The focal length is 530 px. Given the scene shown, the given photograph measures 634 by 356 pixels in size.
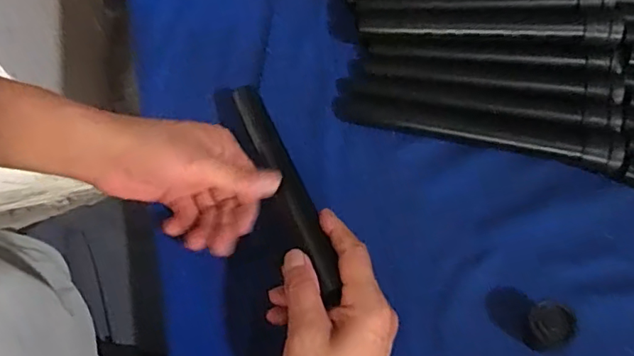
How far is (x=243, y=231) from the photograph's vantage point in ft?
1.357

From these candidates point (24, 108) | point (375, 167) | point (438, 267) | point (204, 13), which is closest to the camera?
point (24, 108)

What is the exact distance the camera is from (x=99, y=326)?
0.509 m

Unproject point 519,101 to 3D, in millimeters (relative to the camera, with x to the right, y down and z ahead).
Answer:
(190, -72, 486)

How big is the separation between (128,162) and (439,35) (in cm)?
30.7

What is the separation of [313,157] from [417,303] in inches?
6.51

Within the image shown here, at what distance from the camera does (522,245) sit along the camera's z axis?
0.437 meters

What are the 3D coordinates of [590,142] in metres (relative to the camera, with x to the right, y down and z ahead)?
(0.243, -0.031, 0.455)

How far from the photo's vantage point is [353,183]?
0.485 m

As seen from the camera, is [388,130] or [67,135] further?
[388,130]

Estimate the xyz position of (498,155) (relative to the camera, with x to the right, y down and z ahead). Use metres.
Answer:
(0.166, -0.020, 0.473)

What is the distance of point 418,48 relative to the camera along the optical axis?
0.512 metres

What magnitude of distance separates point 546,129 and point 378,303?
253 millimetres

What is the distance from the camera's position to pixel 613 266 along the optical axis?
41.9 centimetres

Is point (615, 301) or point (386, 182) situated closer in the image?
point (615, 301)

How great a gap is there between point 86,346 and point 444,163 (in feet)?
1.142

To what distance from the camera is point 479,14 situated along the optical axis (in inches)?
20.11

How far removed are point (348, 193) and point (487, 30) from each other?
20.8 centimetres

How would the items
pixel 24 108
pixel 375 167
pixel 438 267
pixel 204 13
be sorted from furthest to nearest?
pixel 204 13, pixel 375 167, pixel 438 267, pixel 24 108

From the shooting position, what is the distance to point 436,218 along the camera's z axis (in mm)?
461

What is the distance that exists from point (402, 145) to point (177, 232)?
21.5 cm

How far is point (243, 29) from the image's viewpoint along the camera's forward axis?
57.0 centimetres

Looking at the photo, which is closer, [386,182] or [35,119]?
[35,119]
